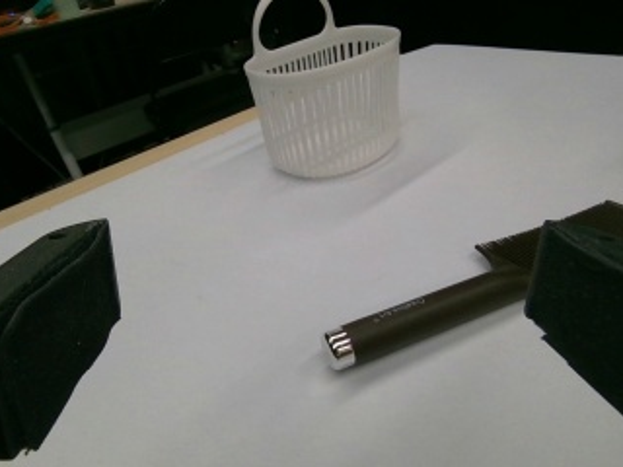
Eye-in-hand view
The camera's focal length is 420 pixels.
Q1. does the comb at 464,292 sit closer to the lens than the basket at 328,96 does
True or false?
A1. true

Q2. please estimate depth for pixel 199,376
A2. approximately 213 millimeters

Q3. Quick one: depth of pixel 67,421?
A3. approximately 199 millimeters

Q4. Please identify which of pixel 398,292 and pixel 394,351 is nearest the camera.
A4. pixel 394,351

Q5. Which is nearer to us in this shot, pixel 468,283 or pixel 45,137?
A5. pixel 468,283

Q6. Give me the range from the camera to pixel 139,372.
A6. approximately 218 millimeters

